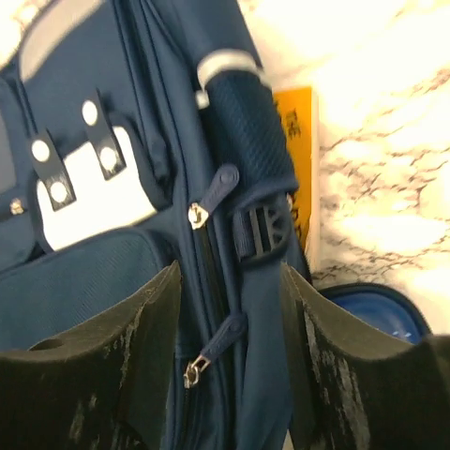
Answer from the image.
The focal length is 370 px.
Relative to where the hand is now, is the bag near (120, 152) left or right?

left

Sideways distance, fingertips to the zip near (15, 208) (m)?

left 0.162

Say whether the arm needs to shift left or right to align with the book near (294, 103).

right

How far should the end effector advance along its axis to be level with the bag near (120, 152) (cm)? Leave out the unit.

9.3

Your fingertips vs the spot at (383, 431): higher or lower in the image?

higher

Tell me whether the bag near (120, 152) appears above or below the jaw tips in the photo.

above

